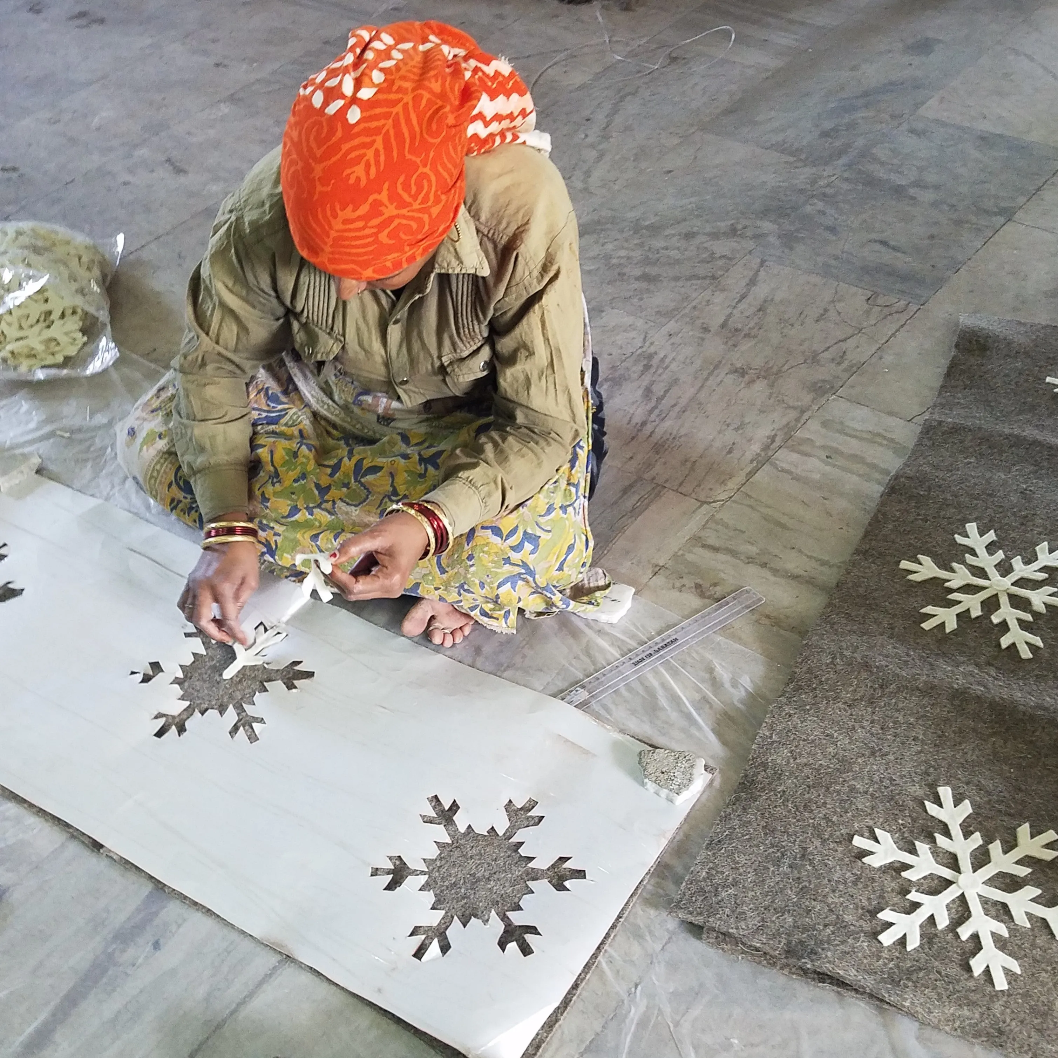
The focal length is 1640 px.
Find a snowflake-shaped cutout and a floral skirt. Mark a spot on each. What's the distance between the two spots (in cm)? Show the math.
Snowflake-shaped cutout: at (477, 877), depth ~ 183.1 cm
Floral skirt: at (363, 489), depth ~ 203.7 cm
Difference across the image ~ 46.4 cm
Depth difference = 203.7 - 183.1 = 20.6 cm
Total distance = sqrt(difference across the image**2 + depth difference**2) = sqrt(46.4**2 + 20.6**2) = 50.8 cm
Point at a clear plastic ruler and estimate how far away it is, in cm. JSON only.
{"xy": [662, 648], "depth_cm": 207.5}
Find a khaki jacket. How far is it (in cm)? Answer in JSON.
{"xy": [401, 339], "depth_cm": 192.4}
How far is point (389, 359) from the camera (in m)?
1.948
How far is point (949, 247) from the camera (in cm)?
281.6
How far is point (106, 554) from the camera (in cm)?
219.9
